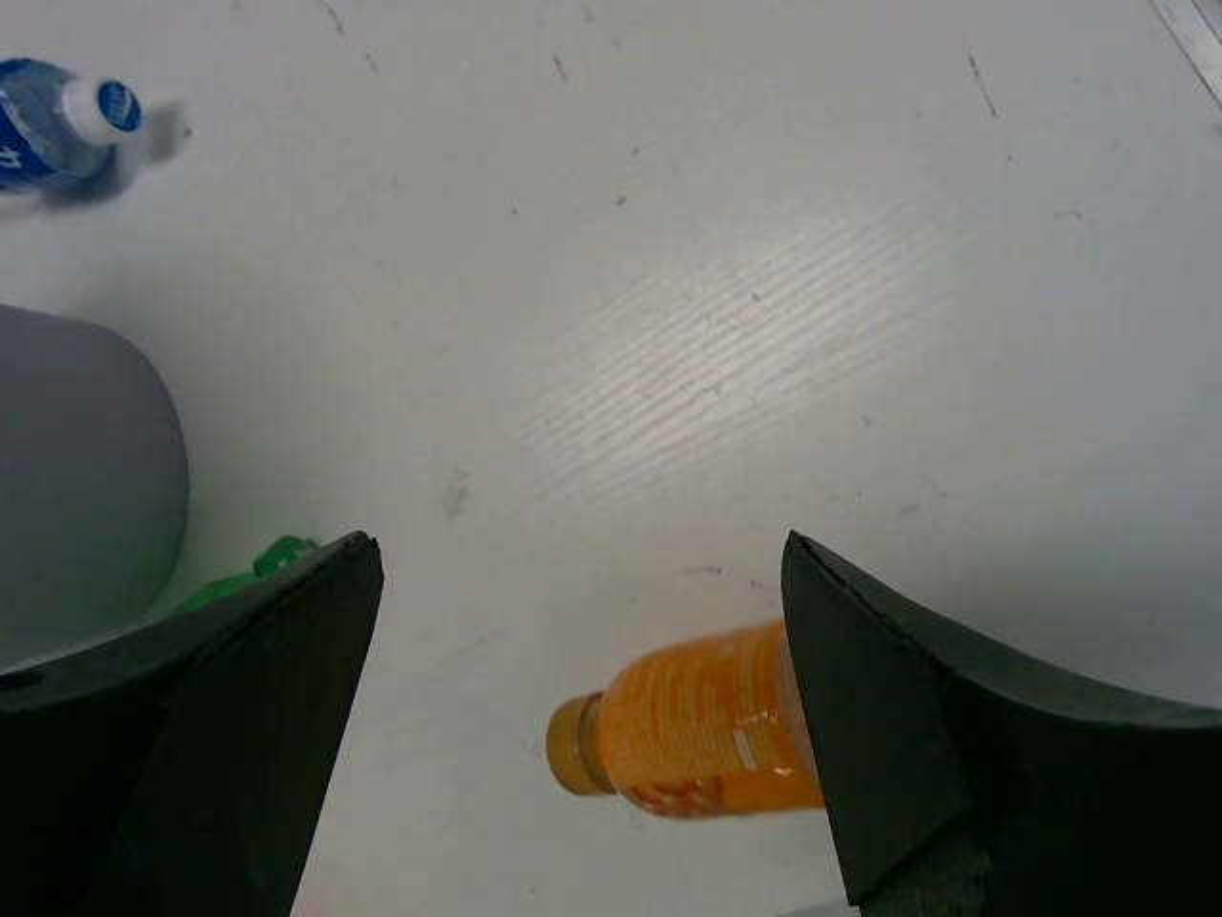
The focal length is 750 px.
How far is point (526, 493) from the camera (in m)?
0.343
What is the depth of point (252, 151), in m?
0.396
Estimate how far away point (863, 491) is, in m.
0.289
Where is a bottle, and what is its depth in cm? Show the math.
Location: (697, 730)
Edge pixels: (656, 651), (694, 817)
Size in pixels = sqrt((694 - 656)^2 + (817 - 651)^2) = 170 px
Real size: about 5.8 cm
Depth = focal length * real size / size in pixels = 750 * 5.8 / 170 = 25.6 cm
